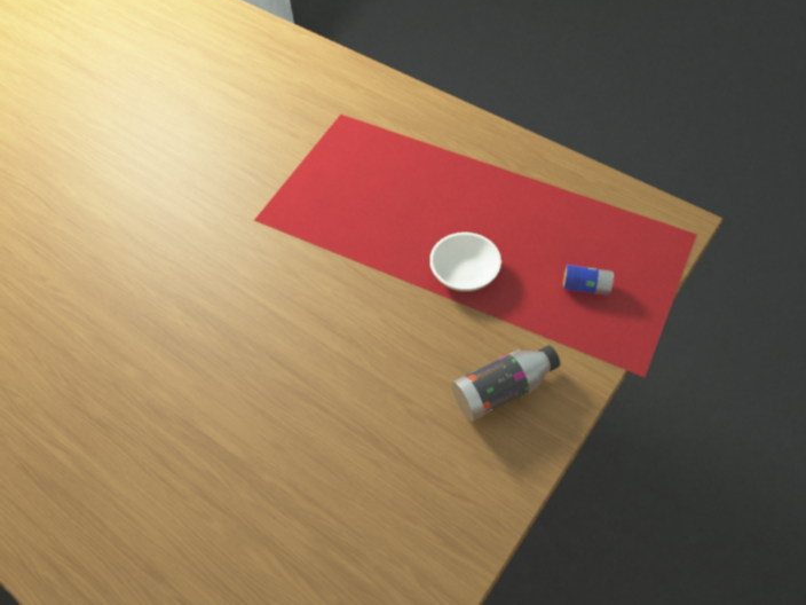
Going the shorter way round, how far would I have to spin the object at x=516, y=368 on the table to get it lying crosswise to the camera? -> ~27°
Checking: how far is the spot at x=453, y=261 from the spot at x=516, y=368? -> ~0.211 metres
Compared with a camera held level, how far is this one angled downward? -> ~56°
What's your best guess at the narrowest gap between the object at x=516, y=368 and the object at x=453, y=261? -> ~0.108 metres
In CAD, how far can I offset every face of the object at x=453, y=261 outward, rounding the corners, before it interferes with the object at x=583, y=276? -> ~0.087 metres
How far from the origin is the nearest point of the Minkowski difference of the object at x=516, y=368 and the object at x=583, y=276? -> ~0.104 metres
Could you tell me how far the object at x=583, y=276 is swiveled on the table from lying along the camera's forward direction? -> ~74°
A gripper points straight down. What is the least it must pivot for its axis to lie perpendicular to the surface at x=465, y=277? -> ~0°
